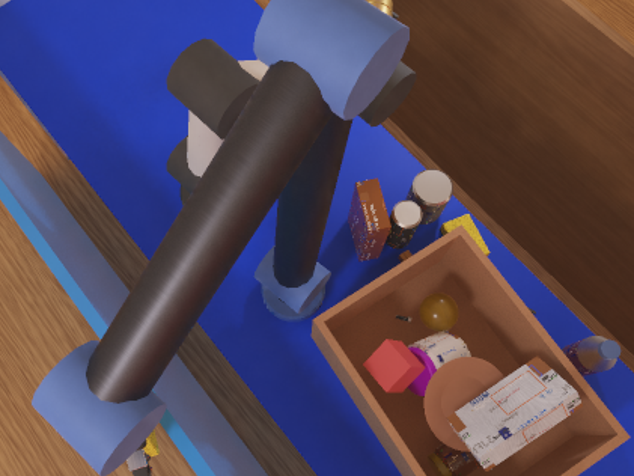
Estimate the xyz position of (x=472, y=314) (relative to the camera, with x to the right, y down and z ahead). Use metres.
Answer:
(0.286, 0.141, 1.239)

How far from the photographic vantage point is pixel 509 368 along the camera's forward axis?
121.1 centimetres

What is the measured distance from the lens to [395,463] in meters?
1.14

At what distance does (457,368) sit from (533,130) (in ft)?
2.50

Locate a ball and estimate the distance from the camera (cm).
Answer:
(438, 312), 112.4 cm

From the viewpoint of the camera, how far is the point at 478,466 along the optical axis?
111.3 cm

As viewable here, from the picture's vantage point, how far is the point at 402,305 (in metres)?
1.24

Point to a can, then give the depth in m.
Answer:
(402, 223), 1.151 m

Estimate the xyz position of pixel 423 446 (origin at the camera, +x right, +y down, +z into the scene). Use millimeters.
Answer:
(184, 365, 1164)

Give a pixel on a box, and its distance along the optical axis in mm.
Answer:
[368, 219], 1095 mm

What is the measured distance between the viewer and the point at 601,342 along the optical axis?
1093mm

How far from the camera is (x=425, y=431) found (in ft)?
3.85

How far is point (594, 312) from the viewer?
1.97m

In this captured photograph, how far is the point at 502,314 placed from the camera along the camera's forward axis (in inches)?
45.10

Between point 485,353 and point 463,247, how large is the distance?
219 mm

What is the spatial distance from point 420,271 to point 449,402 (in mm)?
256
